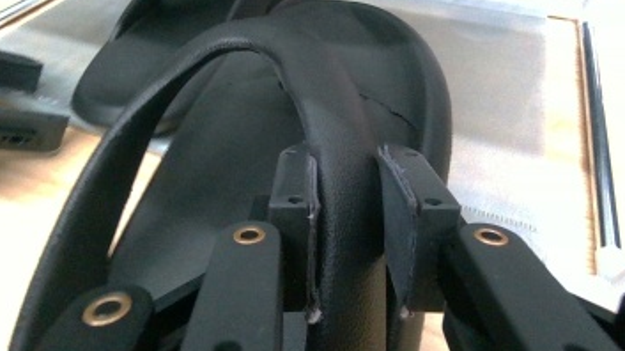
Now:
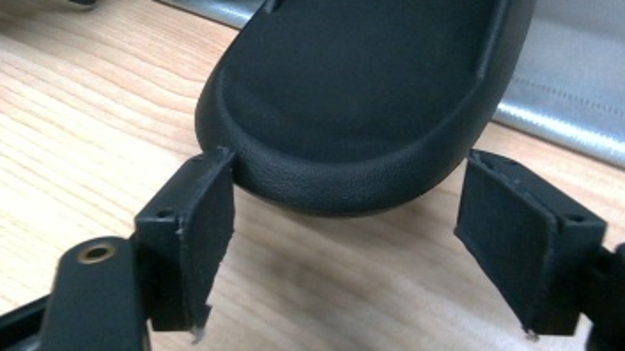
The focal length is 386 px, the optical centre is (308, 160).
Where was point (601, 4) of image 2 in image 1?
[489, 111]
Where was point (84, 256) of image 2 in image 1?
on the gripper
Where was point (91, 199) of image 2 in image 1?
hidden
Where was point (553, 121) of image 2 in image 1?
hidden
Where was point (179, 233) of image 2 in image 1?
on the gripper
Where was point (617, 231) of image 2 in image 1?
hidden
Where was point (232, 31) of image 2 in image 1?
hidden
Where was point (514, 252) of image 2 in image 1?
on the gripper
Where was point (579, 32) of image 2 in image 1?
[471, 141]
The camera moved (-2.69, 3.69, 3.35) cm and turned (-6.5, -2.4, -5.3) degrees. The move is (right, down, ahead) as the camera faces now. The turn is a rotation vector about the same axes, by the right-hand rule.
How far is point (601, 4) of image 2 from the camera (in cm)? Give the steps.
Same point in image 1: (489, 111)
Lens distortion: small
Corrected for the turn = (489, 111) rotated by (6.5, 2.4, 5.3) degrees = (519, 83)
Disparity in x = 519 - 601 = -82 px
Pixels from centre = 519 - 308 = 211 px
Depth = (focal length * move right - pixels from centre * move ahead) / disparity = (386 * (-2.69) - 211 * 3.35) / (-82) = (-1038.34 - 706.85) / (-82) = -1745.19 / (-82) = 21.3 cm
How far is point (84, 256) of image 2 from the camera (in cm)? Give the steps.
Same point in image 1: it moves with the camera, so can't triangulate
Estimated depth ≈ 6.1 cm
